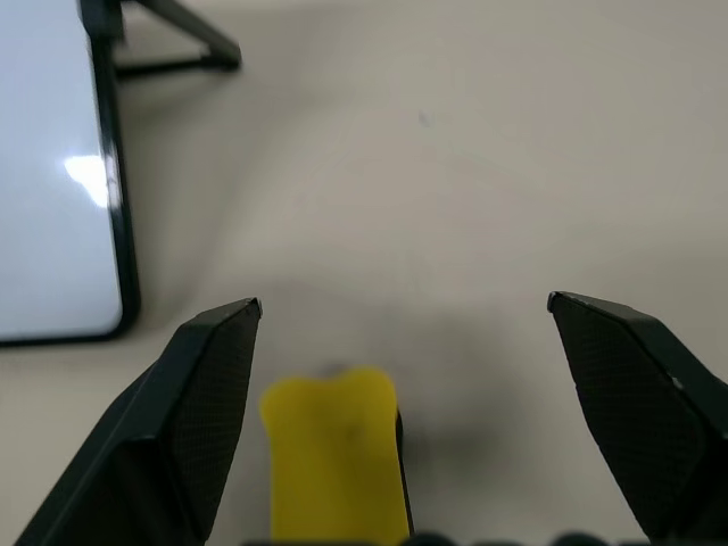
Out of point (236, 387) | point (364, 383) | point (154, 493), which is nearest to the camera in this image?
point (154, 493)

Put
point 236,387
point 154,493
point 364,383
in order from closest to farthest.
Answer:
1. point 154,493
2. point 236,387
3. point 364,383

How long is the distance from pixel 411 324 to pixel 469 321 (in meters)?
0.018

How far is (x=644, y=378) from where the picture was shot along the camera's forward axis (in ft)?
0.229

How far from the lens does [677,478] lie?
0.064 meters

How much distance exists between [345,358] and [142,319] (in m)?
0.065

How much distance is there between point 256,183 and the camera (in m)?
0.156

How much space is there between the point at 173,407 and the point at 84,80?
0.107 meters

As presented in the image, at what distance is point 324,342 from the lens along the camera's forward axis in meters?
0.139

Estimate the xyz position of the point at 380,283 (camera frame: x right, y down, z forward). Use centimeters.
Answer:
(0.7, 0.4, 14.7)

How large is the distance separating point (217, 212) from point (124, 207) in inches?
1.24

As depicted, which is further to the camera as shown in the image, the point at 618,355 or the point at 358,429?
the point at 358,429

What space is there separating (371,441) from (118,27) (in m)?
0.129

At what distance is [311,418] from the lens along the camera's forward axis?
0.114m

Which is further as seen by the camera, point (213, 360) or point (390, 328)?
point (390, 328)

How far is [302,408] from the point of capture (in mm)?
115

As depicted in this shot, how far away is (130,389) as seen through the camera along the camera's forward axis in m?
0.067

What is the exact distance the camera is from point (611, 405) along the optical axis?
79 mm

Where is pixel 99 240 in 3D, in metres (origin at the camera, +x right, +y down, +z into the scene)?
(-0.073, -0.009, 0.126)

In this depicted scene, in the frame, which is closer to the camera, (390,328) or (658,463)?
(658,463)

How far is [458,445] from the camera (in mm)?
120

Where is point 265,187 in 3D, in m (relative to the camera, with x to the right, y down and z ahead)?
(-0.032, -0.030, 0.157)

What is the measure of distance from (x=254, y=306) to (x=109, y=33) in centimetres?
8.7
